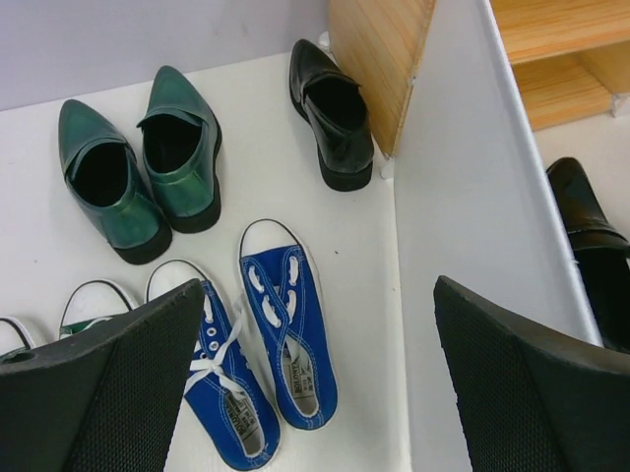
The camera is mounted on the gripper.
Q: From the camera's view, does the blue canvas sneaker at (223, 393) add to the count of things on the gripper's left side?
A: Yes
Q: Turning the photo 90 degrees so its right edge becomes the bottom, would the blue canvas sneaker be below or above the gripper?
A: Above
